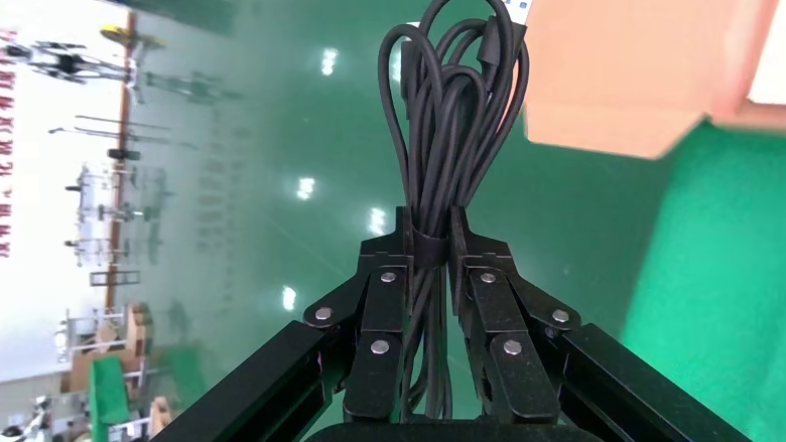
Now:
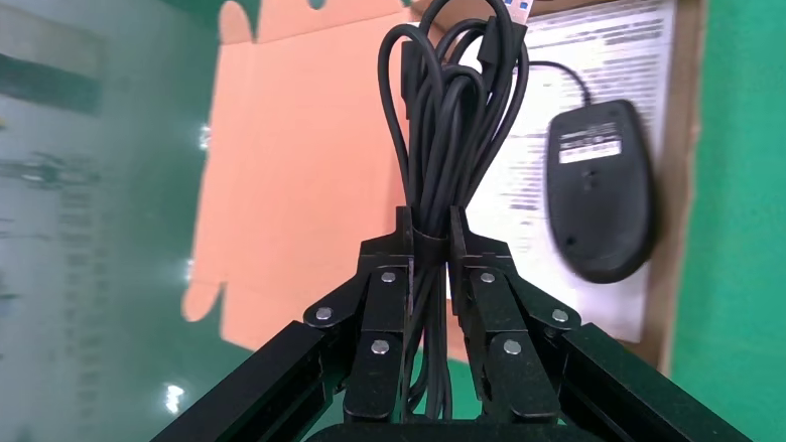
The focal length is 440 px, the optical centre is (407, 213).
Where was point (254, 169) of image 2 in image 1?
[559, 0]
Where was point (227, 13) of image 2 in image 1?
out of view
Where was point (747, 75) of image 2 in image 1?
out of view
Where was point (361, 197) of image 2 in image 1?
[698, 7]
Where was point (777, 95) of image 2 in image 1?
out of view
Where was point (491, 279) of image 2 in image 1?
on the gripper
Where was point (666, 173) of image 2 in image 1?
out of view
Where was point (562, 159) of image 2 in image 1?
out of view
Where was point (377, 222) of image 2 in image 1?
[716, 26]
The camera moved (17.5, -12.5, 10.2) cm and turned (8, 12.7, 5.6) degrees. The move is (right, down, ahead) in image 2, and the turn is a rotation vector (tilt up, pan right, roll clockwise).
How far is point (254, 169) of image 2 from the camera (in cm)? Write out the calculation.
Match in image 1: (559, 0)
Lens distortion: small
Without the rotation = (559, 0) rotated by (-8, -12.7, -5.6) degrees = (435, 71)
Disparity in x = 435 − 254 = 181 px
Pixels from centre = 435 − 407 = 28 px
Depth = (focal length × move right − pixels from centre × move ahead) / disparity = (440 × 17.5 − 28 × 10.2) / 181 = (7700 − 285.6) / 181 = 7414.4 / 181 = 41.0 cm
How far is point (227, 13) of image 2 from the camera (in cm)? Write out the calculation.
Match in image 1: out of view, so can't triangulate
Depth ≈ 43.5 cm
